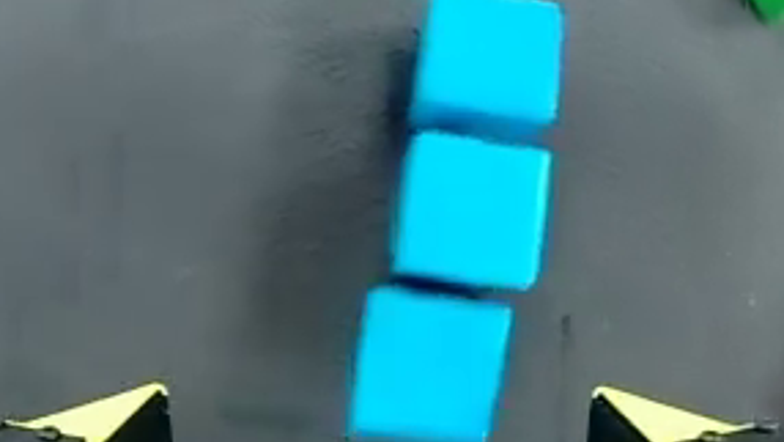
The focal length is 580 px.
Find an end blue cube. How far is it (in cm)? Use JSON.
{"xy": [426, 380], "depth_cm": 11.6}
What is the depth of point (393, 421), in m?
0.115
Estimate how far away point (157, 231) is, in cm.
14.8
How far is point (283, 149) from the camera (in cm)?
15.2
